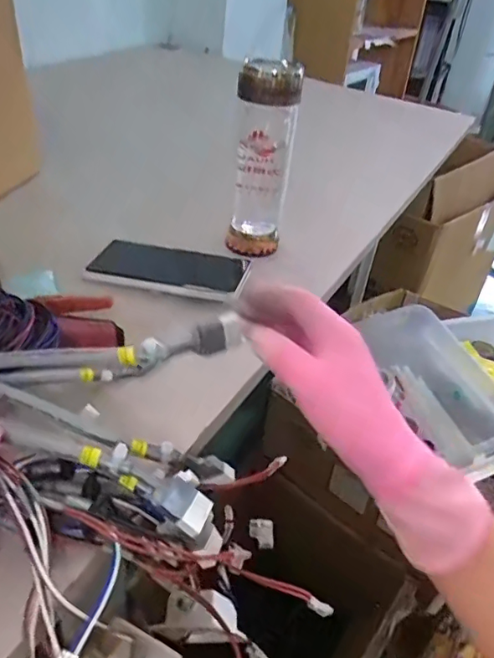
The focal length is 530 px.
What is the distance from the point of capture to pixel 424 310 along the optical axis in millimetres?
882

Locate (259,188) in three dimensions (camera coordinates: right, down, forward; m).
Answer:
(0.014, -0.160, 0.601)

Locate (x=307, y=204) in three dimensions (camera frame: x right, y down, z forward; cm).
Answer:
(19.2, -39.3, 166.2)

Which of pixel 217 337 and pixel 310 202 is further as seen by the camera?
pixel 310 202

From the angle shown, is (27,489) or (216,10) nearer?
(27,489)

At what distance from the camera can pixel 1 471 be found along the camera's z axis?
0.302 m

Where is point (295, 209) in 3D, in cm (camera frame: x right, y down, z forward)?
(15.5, -38.4, 169.5)

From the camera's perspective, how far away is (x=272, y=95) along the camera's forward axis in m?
0.506

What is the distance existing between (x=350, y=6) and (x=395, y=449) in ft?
6.817

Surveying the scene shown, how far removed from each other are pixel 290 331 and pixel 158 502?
15.4 centimetres

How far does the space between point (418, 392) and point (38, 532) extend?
2.460 ft

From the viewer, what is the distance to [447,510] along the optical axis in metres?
0.312

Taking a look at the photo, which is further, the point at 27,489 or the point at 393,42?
the point at 393,42

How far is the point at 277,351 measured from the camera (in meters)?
0.345

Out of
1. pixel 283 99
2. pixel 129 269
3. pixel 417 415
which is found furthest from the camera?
pixel 417 415

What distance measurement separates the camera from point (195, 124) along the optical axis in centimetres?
162.1

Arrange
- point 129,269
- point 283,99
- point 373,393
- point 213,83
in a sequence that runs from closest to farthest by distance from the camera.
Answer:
point 373,393 < point 283,99 < point 129,269 < point 213,83

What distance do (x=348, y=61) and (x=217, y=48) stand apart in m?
1.003

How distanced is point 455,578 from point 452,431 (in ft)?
1.883

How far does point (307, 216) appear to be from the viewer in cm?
170.5

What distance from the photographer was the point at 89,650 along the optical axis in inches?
12.55

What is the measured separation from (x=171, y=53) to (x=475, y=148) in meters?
0.975

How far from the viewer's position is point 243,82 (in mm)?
518
